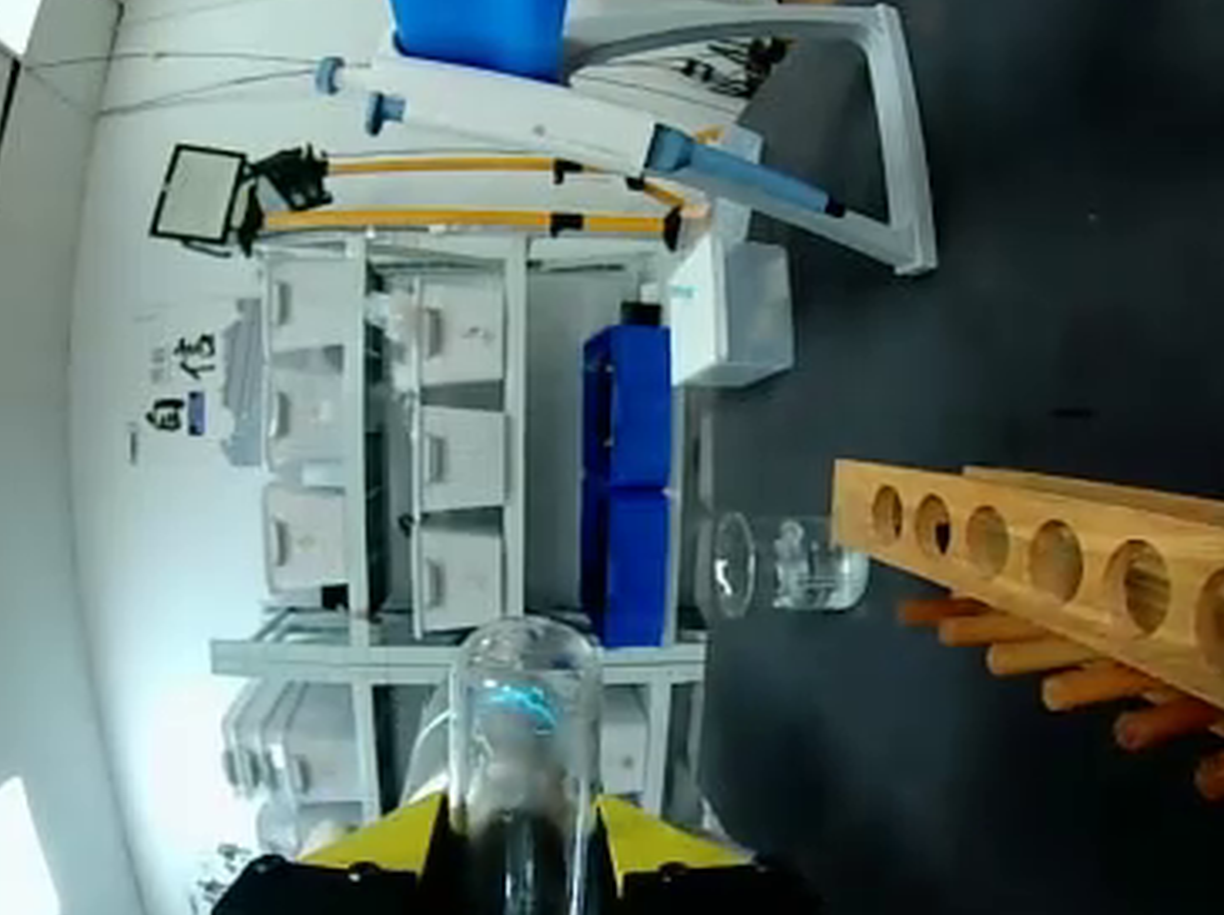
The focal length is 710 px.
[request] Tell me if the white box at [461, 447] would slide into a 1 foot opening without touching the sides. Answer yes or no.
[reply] yes
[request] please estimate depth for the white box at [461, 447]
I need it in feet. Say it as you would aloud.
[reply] six feet
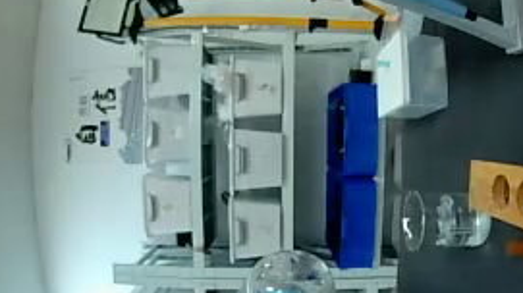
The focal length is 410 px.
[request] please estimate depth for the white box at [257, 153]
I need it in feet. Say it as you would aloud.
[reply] six feet
